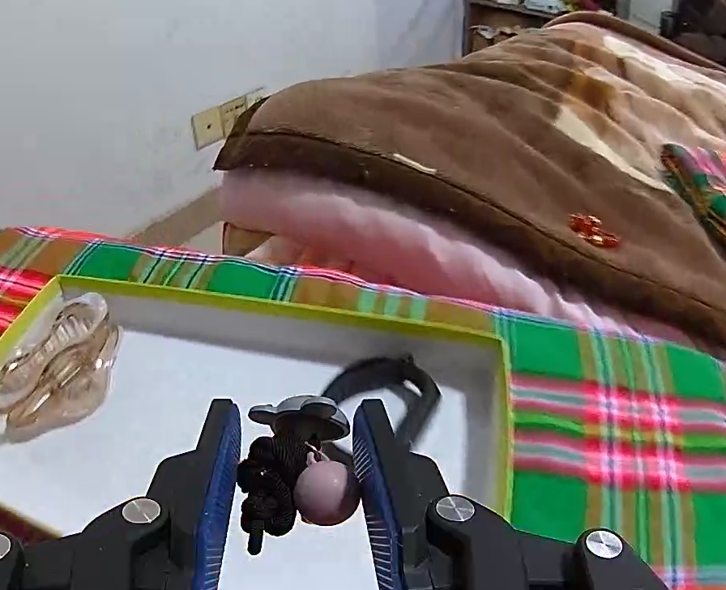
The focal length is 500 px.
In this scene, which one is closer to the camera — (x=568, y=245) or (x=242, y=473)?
(x=242, y=473)

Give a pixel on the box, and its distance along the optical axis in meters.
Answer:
(279, 314), 0.266 meters

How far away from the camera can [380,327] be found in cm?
25.9

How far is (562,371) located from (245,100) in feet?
3.774

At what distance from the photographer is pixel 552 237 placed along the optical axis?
396 mm

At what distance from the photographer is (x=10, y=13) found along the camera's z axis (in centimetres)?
61.3

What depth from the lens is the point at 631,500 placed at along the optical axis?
0.682 feet

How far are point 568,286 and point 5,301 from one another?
0.439m

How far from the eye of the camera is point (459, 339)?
0.830 feet

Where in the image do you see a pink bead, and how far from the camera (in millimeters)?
(324, 488), 105 millimeters

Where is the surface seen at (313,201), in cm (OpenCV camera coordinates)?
(-4.2, -8.3, 43.5)

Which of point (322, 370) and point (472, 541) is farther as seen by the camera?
point (322, 370)

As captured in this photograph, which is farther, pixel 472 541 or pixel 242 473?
pixel 242 473

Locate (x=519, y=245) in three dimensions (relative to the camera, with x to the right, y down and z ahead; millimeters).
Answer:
(128, -40, 391)

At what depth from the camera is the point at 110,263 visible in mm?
334

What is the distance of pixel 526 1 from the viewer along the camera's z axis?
1810 mm

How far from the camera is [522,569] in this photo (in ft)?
0.213

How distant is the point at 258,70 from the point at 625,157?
37.86 inches

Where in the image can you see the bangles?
[61,370]

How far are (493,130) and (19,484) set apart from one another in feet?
1.639
